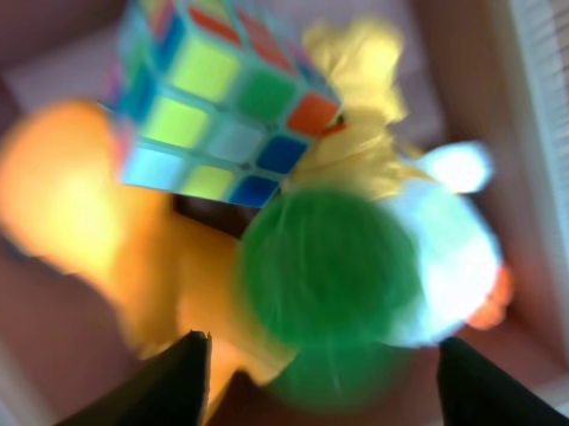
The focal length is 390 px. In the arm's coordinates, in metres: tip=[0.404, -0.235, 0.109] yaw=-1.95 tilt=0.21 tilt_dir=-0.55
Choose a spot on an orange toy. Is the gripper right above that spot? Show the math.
Orange toy: pixel (102, 226)
Going straight down, the gripper lands at: (320, 304)
Gap right in the image ≈ -0.079 m
Gap up in the image ≈ 0.017 m
Image right, in the arm's axes = (cos(yaw), sin(yaw)) = (cos(-1.95), sin(-1.95)) = (-0.370, -0.929)
Image up, in the arm's axes = (-sin(yaw), cos(yaw)) = (0.929, -0.370)
Move = gap right × image right + gap up × image up = -0.079 × (-0.370, -0.929) + 0.017 × (0.929, -0.370) = (0.045, 0.067) m
Target = tip + move = (0.404, -0.235) + (0.045, 0.067) = (0.449, -0.168) m
Distance to move = √(0.045² + 0.067²) = 0.081 m
Lined up (within 0.02 m)? 0.081 ≥ 0.02, so no
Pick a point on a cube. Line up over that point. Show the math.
Cube: pixel (223, 102)
Going straight down, the gripper lands at: (320, 304)
Gap right in the image ≈ -0.029 m
Gap up in the image ≈ 0.059 m
Image right, in the arm's axes = (cos(yaw), sin(yaw)) = (cos(-1.95), sin(-1.95)) = (-0.370, -0.929)
Image up, in the arm's axes = (-sin(yaw), cos(yaw)) = (0.929, -0.370)
Move = gap right × image right + gap up × image up = -0.029 × (-0.370, -0.929) + 0.059 × (0.929, -0.370) = (0.066, 0.005) m
Target = tip + move = (0.404, -0.235) + (0.066, 0.005) = (0.470, -0.230) m
Distance to move = √(0.066² + 0.005²) = 0.066 m
Already lined up (within 0.02 m)? 0.066 ≥ 0.02, so no
